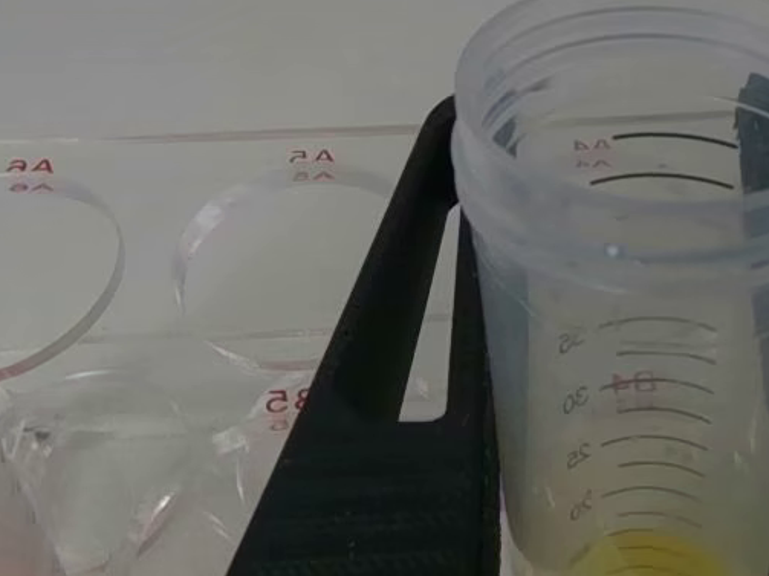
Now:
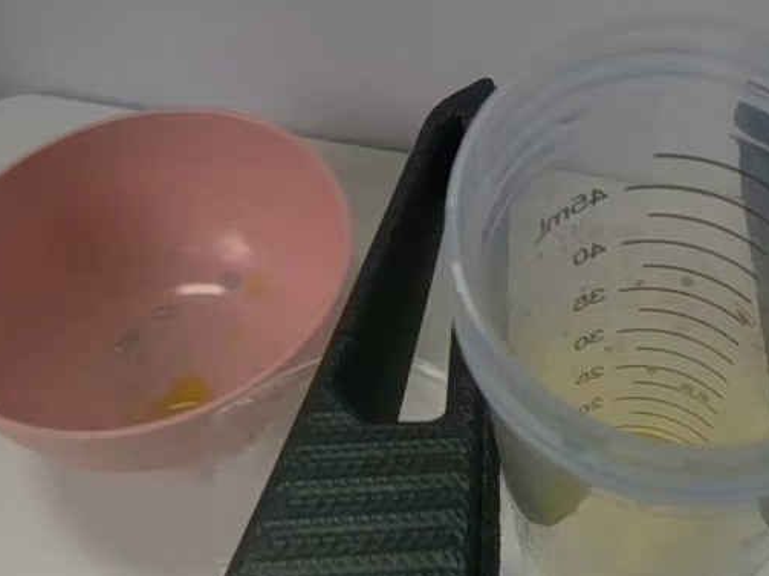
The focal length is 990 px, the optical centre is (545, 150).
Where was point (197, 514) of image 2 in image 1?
out of view
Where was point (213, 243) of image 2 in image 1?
out of view
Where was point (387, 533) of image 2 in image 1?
on the gripper
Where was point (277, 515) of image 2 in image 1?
on the gripper
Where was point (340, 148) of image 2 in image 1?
out of view
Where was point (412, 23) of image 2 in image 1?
out of view
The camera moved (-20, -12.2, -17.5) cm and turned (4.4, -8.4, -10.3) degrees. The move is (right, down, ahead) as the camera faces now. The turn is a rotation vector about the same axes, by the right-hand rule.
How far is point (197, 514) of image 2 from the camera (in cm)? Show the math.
In image 1: out of view, so can't triangulate
Estimated depth: about 37.4 cm
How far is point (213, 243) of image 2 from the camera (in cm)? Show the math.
In image 1: out of view, so can't triangulate
Estimated depth: about 42.3 cm
